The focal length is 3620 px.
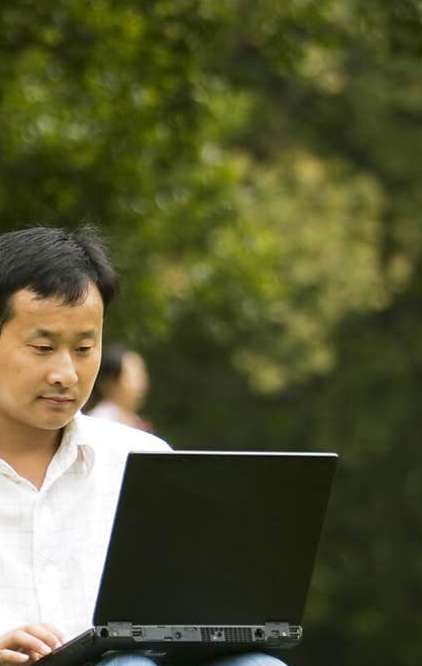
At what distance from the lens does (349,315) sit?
1480 inches

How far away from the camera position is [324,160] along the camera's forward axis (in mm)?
35438

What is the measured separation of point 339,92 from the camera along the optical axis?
35.9 metres

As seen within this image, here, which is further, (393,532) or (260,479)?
(393,532)

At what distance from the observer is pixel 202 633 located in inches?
281

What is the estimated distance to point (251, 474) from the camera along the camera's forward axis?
6995 mm

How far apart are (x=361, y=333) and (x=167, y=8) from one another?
18.7 metres

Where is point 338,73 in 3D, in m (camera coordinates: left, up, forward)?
(-1.23, 2.49, 34.91)

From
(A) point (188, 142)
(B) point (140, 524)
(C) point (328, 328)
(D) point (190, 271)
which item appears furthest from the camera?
(C) point (328, 328)

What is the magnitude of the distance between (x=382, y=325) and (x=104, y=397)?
23.0 m

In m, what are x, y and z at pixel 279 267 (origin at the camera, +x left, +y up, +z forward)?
(-0.60, 0.57, 31.73)

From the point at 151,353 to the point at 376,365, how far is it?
8.52ft

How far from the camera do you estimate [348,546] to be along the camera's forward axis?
4176cm

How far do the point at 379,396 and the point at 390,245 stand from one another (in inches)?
136

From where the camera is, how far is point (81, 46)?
2082cm

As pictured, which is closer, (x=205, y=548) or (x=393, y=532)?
(x=205, y=548)

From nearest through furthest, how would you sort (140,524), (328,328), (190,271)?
(140,524), (190,271), (328,328)

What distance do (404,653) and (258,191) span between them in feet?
43.0

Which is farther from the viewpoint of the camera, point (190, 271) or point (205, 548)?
point (190, 271)

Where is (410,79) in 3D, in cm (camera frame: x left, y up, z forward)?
(-191, 243, 3484)

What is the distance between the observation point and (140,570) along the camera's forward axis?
22.6ft

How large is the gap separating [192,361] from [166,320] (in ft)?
53.1

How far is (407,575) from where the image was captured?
41282mm
